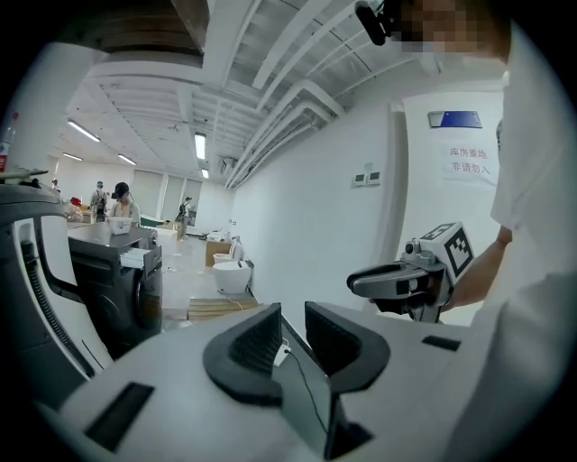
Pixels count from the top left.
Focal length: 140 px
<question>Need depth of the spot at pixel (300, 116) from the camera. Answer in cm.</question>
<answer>126.8 centimetres</answer>
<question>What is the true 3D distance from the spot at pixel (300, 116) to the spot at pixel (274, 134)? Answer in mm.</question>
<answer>434 millimetres</answer>
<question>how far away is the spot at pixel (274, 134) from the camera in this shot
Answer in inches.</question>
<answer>61.2 inches</answer>
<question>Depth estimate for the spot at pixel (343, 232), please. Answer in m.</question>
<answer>0.916 metres</answer>
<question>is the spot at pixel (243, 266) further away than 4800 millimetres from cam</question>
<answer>No</answer>
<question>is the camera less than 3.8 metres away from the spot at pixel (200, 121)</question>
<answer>Yes</answer>
